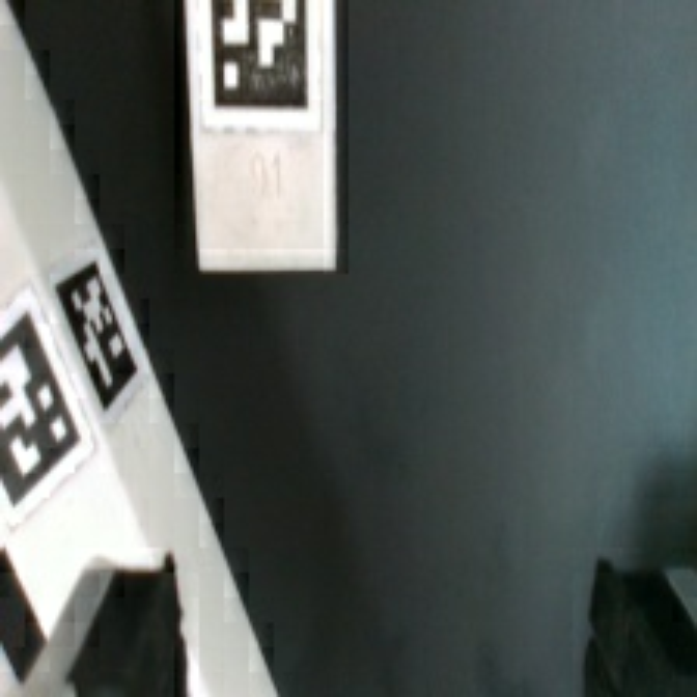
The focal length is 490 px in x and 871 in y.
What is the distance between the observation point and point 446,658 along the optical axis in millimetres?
160

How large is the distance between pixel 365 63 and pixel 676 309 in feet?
0.327

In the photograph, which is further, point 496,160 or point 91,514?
point 496,160

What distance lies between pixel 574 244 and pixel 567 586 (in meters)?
0.062

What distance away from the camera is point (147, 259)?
0.455 feet

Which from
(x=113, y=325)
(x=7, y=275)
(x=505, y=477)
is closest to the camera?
(x=7, y=275)

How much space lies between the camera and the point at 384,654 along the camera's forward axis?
0.521 feet

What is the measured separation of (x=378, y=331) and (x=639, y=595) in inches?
3.18

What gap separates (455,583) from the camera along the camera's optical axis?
15.6 cm

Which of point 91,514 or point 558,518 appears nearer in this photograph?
point 91,514

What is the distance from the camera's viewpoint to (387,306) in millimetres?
143

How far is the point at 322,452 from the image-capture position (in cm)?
14.8

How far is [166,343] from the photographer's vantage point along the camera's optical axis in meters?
0.142

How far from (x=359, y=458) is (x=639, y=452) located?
8.6 cm

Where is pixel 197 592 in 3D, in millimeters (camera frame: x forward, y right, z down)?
(134, -42, 38)

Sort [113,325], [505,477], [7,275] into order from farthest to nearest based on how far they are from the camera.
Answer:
1. [505,477]
2. [113,325]
3. [7,275]

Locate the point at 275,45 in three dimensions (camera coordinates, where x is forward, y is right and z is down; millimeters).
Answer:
(103, -16, -35)

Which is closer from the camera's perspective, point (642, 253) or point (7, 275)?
point (7, 275)

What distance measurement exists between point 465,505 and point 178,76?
4.26 inches

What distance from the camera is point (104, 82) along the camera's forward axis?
0.432 feet

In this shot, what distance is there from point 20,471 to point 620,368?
16.1cm

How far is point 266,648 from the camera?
157mm

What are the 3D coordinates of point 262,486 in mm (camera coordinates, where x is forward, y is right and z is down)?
(149, -28, 25)
